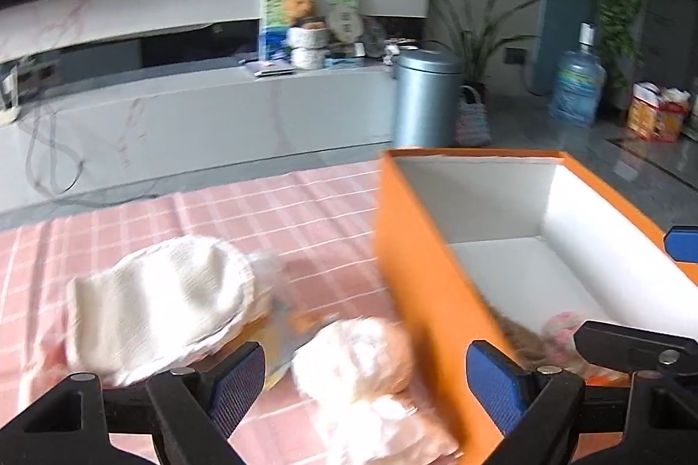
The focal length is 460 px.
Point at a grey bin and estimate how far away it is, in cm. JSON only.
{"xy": [429, 76], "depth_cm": 149.5}
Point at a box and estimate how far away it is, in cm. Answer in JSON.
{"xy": [524, 231], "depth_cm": 50.2}
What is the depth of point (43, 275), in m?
0.39
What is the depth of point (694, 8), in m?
2.21
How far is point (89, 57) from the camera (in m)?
1.32
